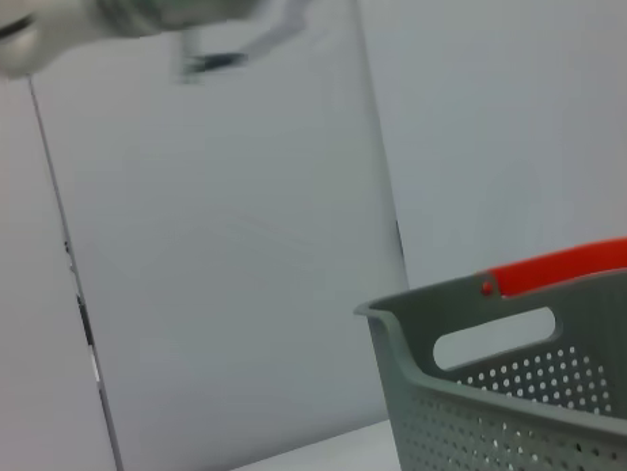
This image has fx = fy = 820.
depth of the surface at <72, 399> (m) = 0.875
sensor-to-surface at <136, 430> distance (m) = 0.893
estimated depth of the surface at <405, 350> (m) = 0.484
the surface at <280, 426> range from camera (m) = 0.939
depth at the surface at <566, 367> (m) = 0.629
